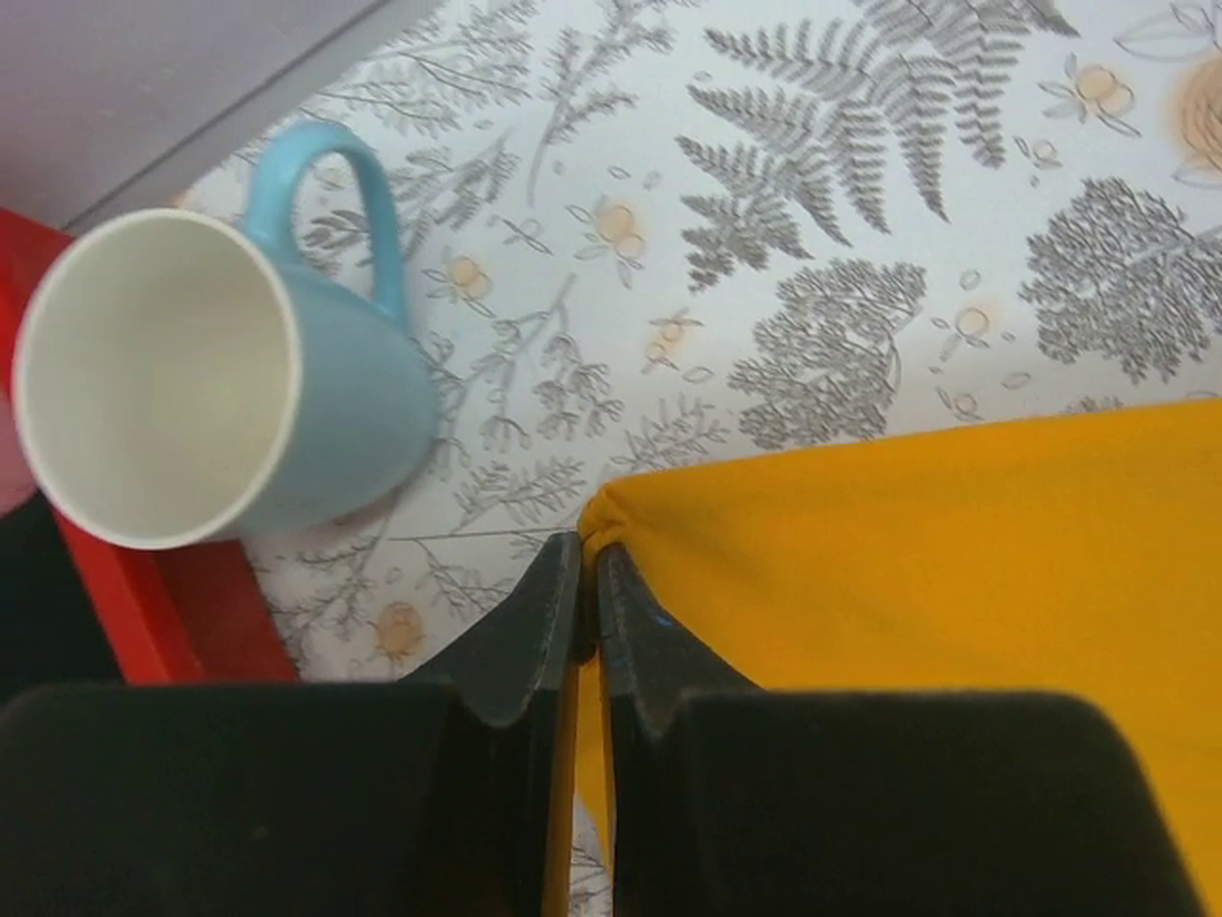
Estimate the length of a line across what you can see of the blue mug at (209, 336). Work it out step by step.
Real span ≈ 8.0 cm
Edge pixels: (182, 210), (252, 533)
Apparent span = √((252 - 182)² + (533 - 210)²) = 330 px
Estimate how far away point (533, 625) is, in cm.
9.8
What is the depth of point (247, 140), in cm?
30.2
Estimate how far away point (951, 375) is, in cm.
23.7
